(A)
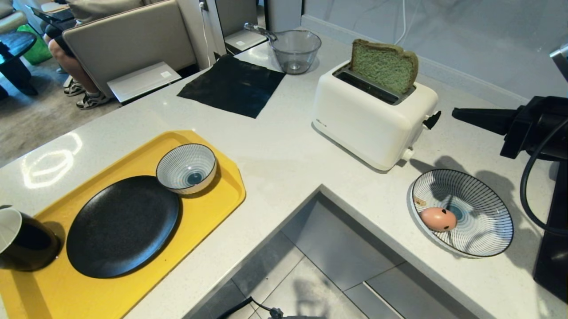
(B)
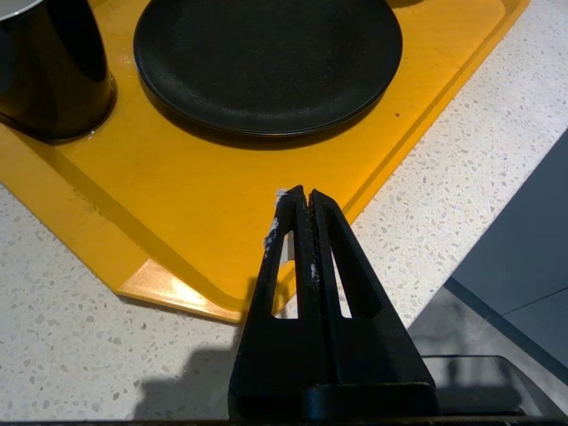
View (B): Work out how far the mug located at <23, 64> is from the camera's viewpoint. That's 8.0 in.
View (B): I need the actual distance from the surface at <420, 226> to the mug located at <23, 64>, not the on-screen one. I get 9.8 in.
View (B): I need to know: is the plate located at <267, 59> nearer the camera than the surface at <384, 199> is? no
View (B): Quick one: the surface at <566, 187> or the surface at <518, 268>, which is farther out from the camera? The surface at <518, 268>.
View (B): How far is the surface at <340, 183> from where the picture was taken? Around 10.2 in.
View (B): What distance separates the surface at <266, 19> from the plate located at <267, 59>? 1.8 in
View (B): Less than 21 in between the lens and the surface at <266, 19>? yes
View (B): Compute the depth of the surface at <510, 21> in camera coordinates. About 13.1 in from the camera.
